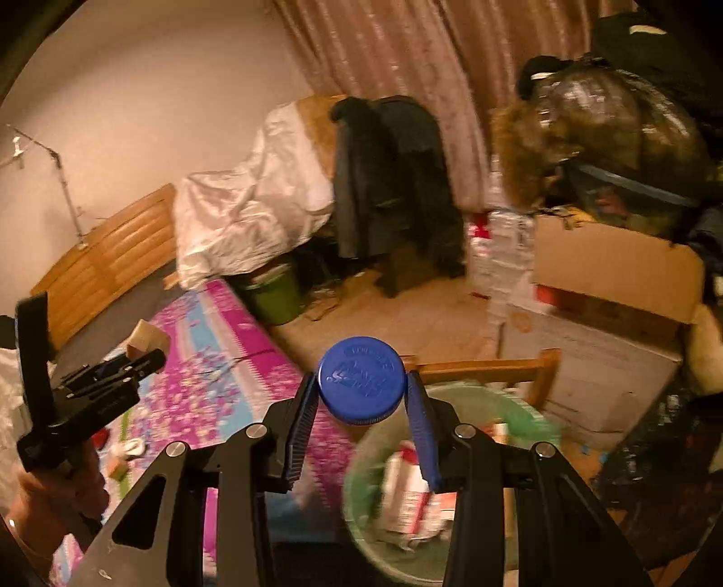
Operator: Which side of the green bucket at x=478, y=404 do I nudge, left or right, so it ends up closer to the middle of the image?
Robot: right
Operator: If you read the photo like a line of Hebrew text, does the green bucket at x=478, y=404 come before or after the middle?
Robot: before
